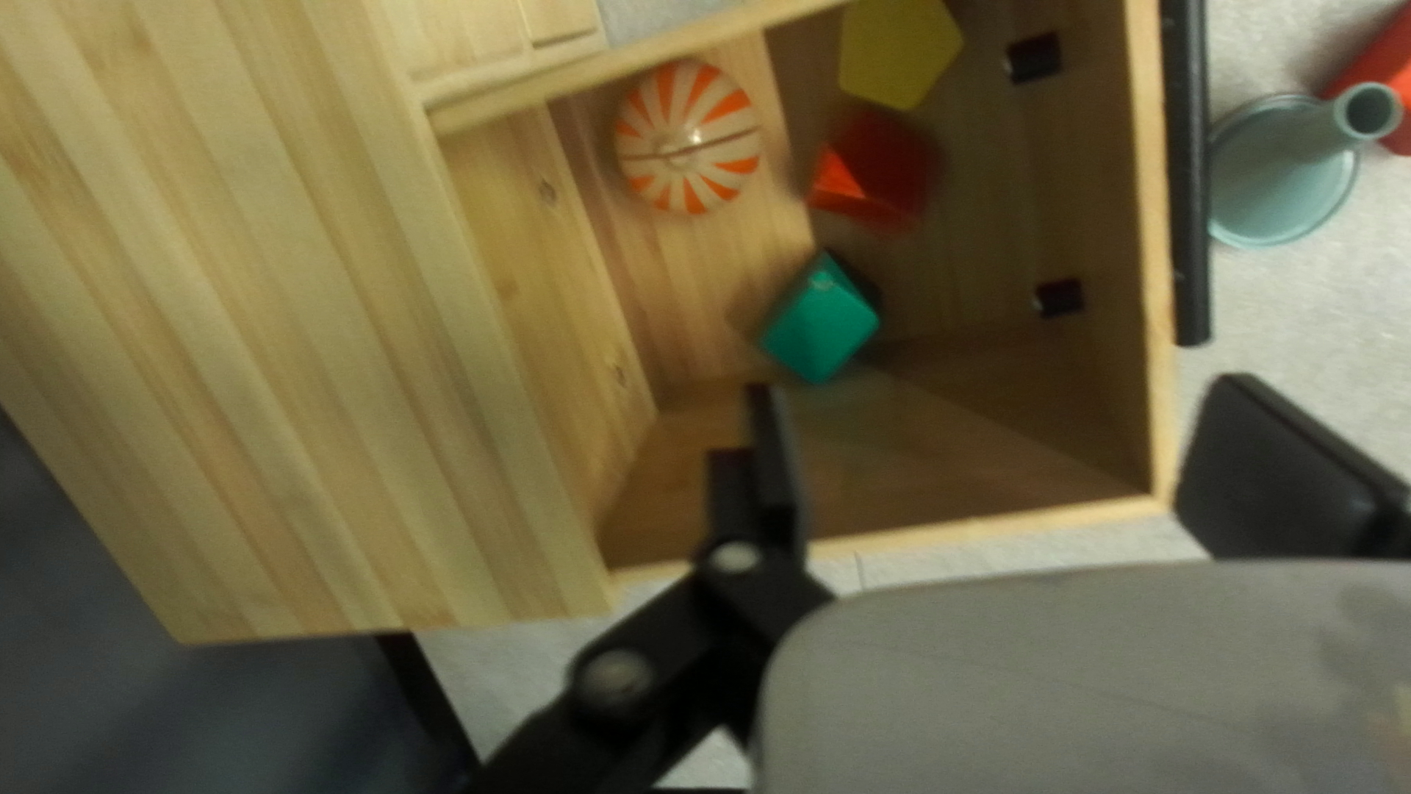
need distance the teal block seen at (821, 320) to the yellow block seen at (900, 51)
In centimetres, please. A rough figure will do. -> 10 centimetres
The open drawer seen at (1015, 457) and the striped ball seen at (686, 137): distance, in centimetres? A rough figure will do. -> 16 centimetres
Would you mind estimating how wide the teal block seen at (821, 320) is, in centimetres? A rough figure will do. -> 5 centimetres
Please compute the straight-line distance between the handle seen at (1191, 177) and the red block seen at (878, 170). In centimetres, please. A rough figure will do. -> 11 centimetres
